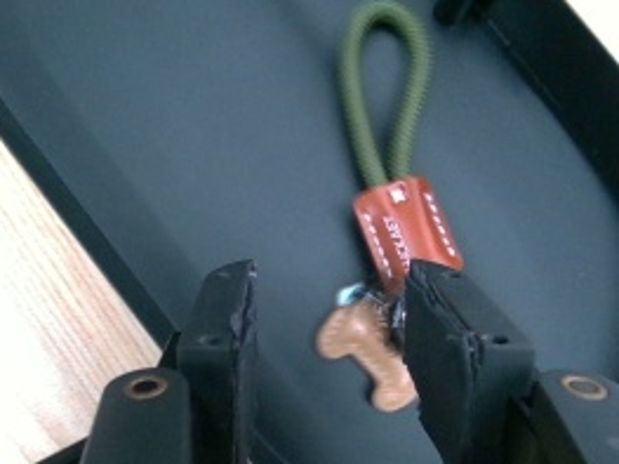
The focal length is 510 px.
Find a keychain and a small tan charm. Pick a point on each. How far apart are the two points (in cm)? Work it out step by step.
Keychain: at (396, 220), depth: about 16.0 cm
Small tan charm: at (368, 349), depth: about 16.7 cm
Difference across the image: about 4.2 cm
Depth difference = 16.7 - 16.0 = 0.7 cm
Distance = sqrt(difference across the image^2 + depth difference^2) = sqrt(4.2^2 + 0.7^2) = 4.3 cm
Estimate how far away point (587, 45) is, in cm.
15.3
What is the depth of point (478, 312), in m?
0.081
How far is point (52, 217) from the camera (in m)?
0.170
